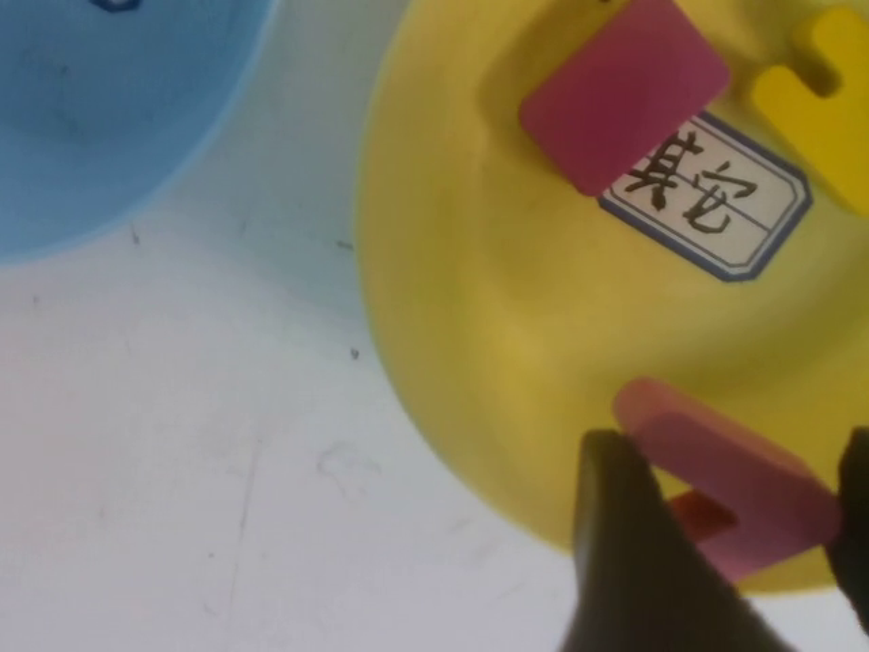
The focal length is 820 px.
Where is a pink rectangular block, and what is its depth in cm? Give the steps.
Position in the image: (625, 94)
Edge pixels: (582, 47), (663, 140)
Size in the image = √((663 - 582)² + (140 - 47)²) = 123 px
Real size ≈ 2.2 cm
Distance = focal length × real size / size in the image = 820 × 2.2 / 123 = 14.7 cm
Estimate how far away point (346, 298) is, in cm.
18.0
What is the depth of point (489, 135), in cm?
16.0
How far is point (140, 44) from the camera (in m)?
0.17
